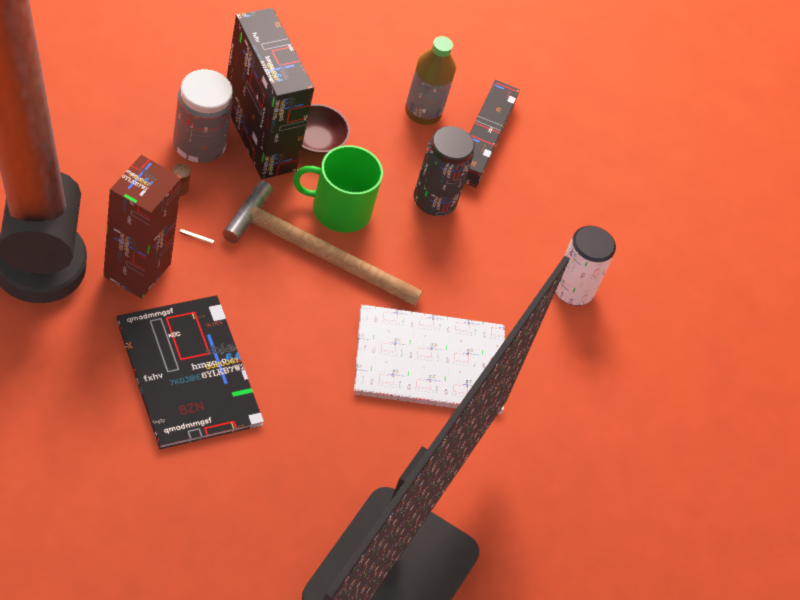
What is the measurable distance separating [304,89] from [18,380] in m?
0.580

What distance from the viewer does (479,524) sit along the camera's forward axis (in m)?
2.420

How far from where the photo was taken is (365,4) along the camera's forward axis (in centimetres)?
293.5

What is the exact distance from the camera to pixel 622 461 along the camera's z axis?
99.21 inches

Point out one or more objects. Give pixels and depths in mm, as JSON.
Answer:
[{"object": "box", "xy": [268, 92], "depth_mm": 2558}, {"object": "bottle", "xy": [431, 83], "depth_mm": 2729}]

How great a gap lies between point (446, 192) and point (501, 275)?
0.495ft

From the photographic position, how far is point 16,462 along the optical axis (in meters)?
2.347

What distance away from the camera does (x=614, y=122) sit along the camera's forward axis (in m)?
2.887

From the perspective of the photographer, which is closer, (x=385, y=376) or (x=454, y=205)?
(x=385, y=376)

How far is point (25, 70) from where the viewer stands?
2142 millimetres

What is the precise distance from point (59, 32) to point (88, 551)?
904mm

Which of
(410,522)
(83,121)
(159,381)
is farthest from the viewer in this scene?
(83,121)

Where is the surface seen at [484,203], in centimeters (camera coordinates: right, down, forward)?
(13.1, -15.0, 274.1)

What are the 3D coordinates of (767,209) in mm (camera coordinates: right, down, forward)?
(593, -146, 2840)

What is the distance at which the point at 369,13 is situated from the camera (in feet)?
9.597

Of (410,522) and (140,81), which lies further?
(140,81)

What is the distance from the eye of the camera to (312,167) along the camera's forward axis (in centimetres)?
261.1

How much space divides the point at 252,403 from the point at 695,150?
90.2cm
